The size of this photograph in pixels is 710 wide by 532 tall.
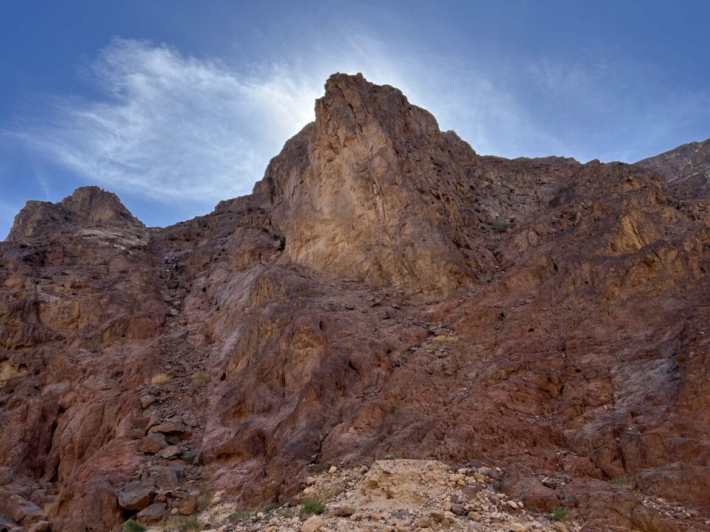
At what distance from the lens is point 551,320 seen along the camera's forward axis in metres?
16.6

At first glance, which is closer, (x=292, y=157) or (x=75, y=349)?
(x=75, y=349)

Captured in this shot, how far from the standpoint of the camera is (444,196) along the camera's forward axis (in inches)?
1044

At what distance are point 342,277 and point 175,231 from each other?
21997mm

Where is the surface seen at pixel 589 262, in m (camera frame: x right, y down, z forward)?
(8.06, -0.14, 18.16)

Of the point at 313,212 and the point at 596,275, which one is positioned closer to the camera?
the point at 596,275

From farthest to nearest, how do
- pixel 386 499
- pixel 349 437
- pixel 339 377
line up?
pixel 339 377, pixel 349 437, pixel 386 499

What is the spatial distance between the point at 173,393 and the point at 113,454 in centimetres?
341

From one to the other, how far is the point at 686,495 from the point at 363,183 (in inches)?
763

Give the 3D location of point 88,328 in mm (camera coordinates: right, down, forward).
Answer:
(-13261, 3093, 26281)

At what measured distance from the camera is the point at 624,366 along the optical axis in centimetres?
1341

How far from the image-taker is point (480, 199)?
30.3m

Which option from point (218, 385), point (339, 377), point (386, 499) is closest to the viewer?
point (386, 499)

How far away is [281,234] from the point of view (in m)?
33.9

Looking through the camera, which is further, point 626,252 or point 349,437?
point 626,252

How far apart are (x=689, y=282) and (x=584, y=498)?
907cm

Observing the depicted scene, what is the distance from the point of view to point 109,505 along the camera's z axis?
14406 millimetres

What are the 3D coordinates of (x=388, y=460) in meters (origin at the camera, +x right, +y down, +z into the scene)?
(0.78, 4.49, 12.17)

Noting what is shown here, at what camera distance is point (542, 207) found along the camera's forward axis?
2944cm

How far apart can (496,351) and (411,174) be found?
12372 millimetres

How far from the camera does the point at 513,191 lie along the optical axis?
3172cm

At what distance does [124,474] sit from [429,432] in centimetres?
930

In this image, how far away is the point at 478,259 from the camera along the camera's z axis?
23.1m
